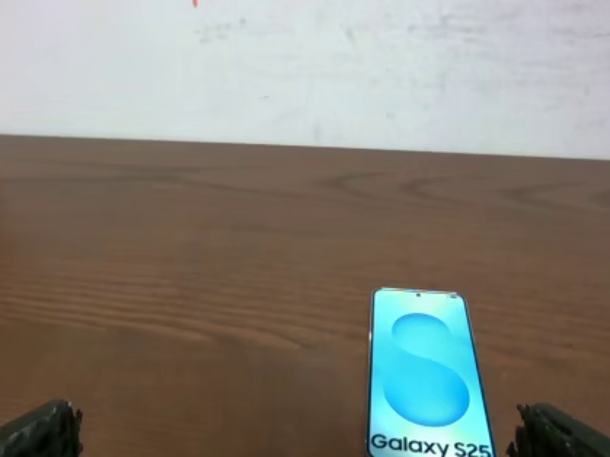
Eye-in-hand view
Along the approach vector, what's the offset from the TCP to the phone at (430, 437)? Roughly is fine. The phone at (430, 437) lies ahead of the gripper tips, along the gripper axis, by 5 inches.
Work out how much the end effector should move sideways and vertically to point at the phone at (430, 437). Roughly is fine. Pointing the fingers straight at the phone at (430, 437) calls for a shift of 3 inches to the right and 5 inches down.
